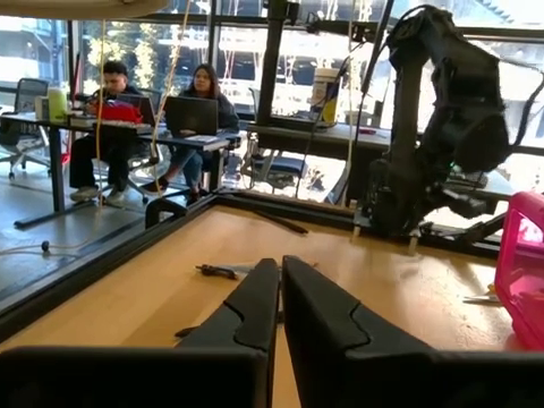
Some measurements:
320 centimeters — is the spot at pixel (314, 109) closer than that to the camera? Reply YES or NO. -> YES
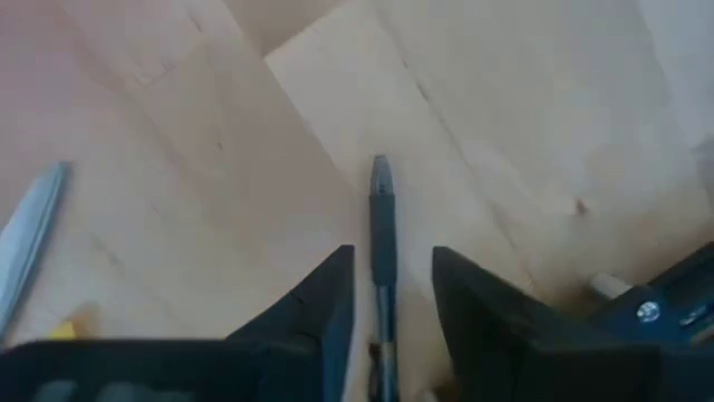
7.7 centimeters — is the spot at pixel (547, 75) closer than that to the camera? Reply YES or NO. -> NO
